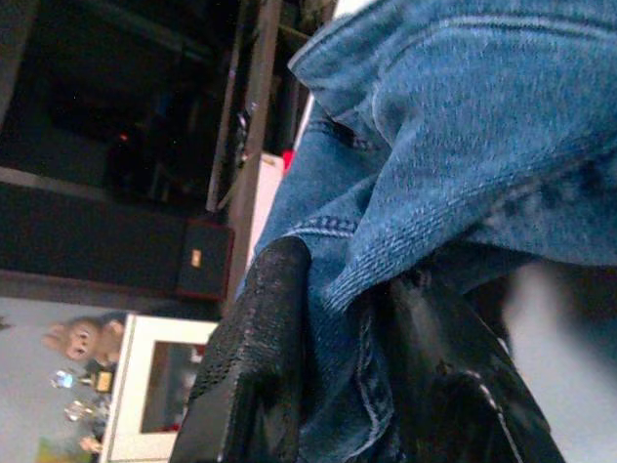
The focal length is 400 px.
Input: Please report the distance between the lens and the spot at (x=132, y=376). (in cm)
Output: About 104.2 cm
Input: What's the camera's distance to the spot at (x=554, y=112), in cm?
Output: About 6.4 cm
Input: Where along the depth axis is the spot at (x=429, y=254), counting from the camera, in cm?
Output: About 7.3 cm
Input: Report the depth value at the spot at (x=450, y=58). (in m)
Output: About 0.076 m
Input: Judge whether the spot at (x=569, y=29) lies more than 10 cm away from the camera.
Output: No
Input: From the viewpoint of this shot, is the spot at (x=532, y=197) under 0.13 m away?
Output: Yes
